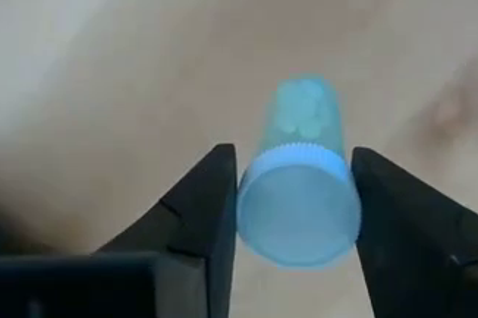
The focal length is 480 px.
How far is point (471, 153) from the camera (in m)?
0.23
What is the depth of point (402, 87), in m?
0.22
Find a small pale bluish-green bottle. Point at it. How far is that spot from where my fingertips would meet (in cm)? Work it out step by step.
Where the fingertips would meet: pixel (301, 173), depth ≈ 11.0 cm
Small pale bluish-green bottle: pixel (295, 173), depth ≈ 9.3 cm
Forward = object depth - fingertip depth = 9.3 - 11.0 = -1.7 cm
Right of the fingertips ≈ -0.3 cm
Down from the fingertips ≈ -0.3 cm
Distance = sqrt(forward^2 + right^2 + down^2) = sqrt((-1.7)^2 + (-0.3)^2 + (-0.3)^2) = 1.8 cm
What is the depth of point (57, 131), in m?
0.23
